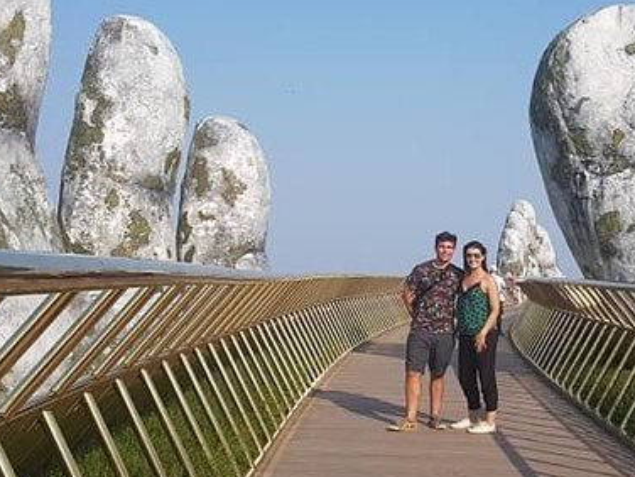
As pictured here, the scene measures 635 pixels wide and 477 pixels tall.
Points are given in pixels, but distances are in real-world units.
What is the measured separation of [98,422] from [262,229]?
32609mm

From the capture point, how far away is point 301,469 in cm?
1048

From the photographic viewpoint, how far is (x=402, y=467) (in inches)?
426

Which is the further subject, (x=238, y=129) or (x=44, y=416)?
(x=238, y=129)

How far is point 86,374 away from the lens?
640 centimetres

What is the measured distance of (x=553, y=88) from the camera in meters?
19.5

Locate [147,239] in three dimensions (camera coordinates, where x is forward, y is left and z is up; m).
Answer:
(32.07, 3.65, -0.02)

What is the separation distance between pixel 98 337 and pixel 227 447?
14.0 ft

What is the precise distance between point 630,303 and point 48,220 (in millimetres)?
14788

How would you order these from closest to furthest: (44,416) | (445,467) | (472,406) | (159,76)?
(44,416)
(445,467)
(472,406)
(159,76)

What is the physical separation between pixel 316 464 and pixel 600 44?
1004cm

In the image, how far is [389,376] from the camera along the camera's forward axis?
19.8 metres

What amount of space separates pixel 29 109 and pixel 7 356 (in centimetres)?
2400

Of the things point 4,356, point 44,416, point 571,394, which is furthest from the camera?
point 571,394

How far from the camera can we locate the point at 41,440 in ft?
22.6

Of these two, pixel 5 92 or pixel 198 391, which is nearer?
pixel 198 391

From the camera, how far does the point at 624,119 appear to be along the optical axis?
1892 cm

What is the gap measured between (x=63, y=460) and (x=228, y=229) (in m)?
32.4

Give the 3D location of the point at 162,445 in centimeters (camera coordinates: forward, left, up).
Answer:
(973, 101, -135)

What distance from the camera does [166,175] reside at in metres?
33.4

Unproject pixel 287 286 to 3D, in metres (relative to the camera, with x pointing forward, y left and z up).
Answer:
(13.93, 0.28, -0.45)

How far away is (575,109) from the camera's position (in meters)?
19.2

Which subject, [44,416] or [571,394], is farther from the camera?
[571,394]
